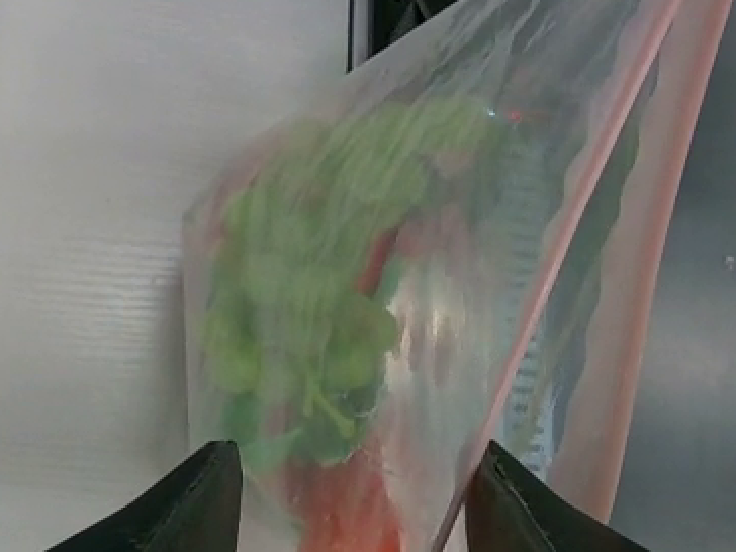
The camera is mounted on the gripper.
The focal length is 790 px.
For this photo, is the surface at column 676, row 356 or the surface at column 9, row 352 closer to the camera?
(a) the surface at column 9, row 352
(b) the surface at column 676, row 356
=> (a)
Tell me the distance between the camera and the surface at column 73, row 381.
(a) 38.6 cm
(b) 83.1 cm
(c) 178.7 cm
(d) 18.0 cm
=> (a)
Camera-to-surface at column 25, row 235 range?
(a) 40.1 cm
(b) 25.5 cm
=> (a)
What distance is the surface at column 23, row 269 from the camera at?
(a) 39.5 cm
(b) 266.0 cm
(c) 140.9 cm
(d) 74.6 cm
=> (a)
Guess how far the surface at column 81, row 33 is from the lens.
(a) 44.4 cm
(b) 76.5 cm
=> (a)
